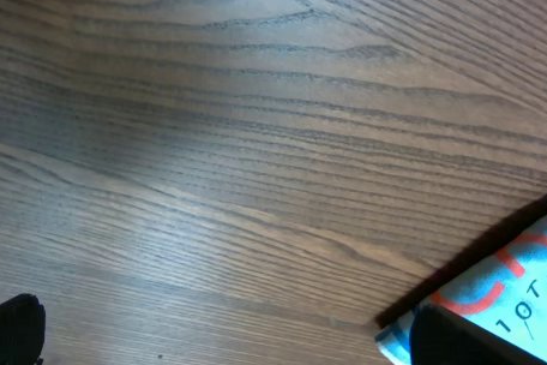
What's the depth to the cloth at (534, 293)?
~10.1 inches.
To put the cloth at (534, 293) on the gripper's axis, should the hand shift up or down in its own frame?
Down.
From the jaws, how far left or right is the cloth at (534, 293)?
8.0 inches right.
